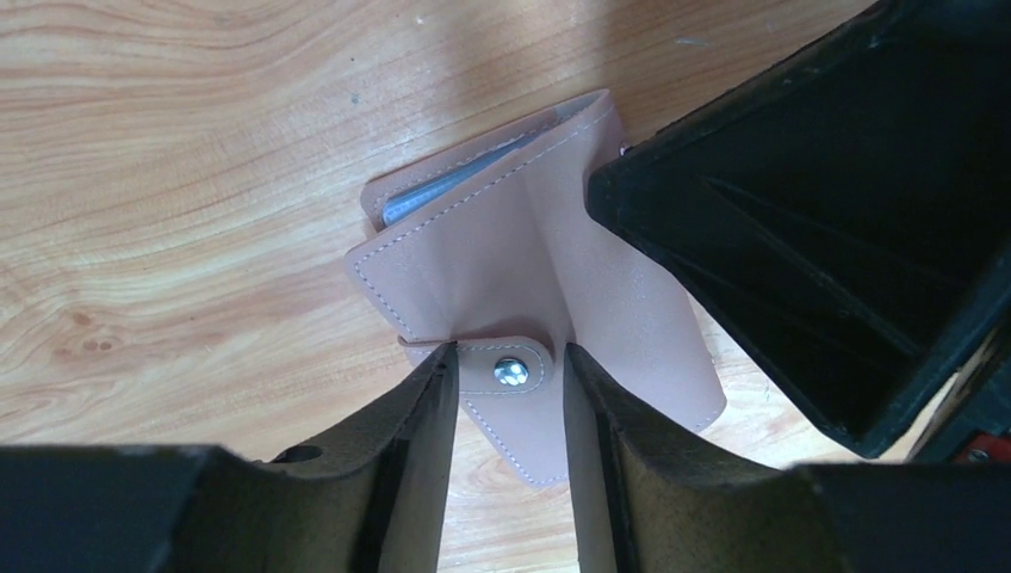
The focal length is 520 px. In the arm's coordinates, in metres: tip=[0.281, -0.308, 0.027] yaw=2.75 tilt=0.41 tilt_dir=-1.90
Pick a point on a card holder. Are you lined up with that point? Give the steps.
Card holder: at (489, 269)
Going straight down, the gripper lands at: (510, 352)
Error right in the image ≈ -0.007 m
Error up in the image ≈ 0.024 m
Image right, in the arm's axes = (cos(yaw), sin(yaw)) = (cos(2.75), sin(2.75)) = (-0.924, 0.382)
Image up, in the arm's axes = (-sin(yaw), cos(yaw)) = (-0.382, -0.924)
Move = error right * image right + error up * image up = -0.007 * (-0.924, 0.382) + 0.024 * (-0.382, -0.924) = (-0.003, -0.025) m
Goal = tip + move = (0.281, -0.308) + (-0.003, -0.025) = (0.278, -0.333) m
Length of the move = sqrt((-0.003)^2 + (-0.025)^2) = 0.025 m
Lined up (within 0.02 m)? 0.025 >= 0.02, so no
